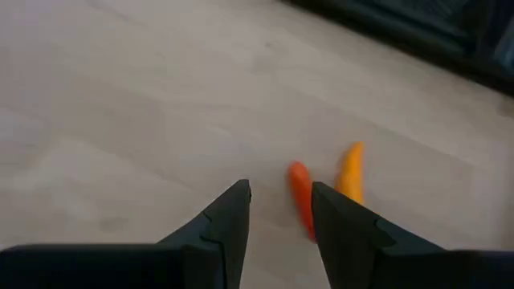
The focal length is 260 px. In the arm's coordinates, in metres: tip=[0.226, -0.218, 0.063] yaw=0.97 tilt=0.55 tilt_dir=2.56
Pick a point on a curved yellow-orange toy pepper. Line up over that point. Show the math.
Curved yellow-orange toy pepper: at (348, 181)
Going straight down, the gripper lands at: (275, 192)
Error right in the image ≈ 0.047 m
Error up in the image ≈ 0.008 m
Image right, in the arm's axes = (cos(yaw), sin(yaw)) = (cos(0.97), sin(0.97)) = (0.565, 0.825)
Image up, in the arm's axes = (-sin(yaw), cos(yaw)) = (-0.825, 0.565)
Move = error right × image right + error up × image up = 0.047 × (0.565, 0.825) + 0.008 × (-0.825, 0.565) = (0.020, 0.043) m
New position = tip + move = (0.226, -0.218) + (0.020, 0.043) = (0.246, -0.175) m
Distance to move = √(0.020² + 0.043²) = 0.047 m
Lined up already (within 0.02 m)? 0.047 ≥ 0.02, so no
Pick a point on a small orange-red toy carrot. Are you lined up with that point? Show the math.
Small orange-red toy carrot: at (300, 181)
Going straight down, the gripper lands at: (275, 192)
Error right in the image ≈ 0.016 m
Error up in the image ≈ 0.007 m
Image right, in the arm's axes = (cos(yaw), sin(yaw)) = (cos(0.97), sin(0.97)) = (0.565, 0.825)
Image up, in the arm's axes = (-sin(yaw), cos(yaw)) = (-0.825, 0.565)
Move = error right × image right + error up × image up = 0.016 × (0.565, 0.825) + 0.007 × (-0.825, 0.565) = (0.003, 0.017) m
New position = tip + move = (0.226, -0.218) + (0.003, 0.017) = (0.229, -0.201) m
Distance to move = √(0.003² + 0.017²) = 0.017 m
Lined up (within 0.02 m)? 0.017 < 0.02, so yes
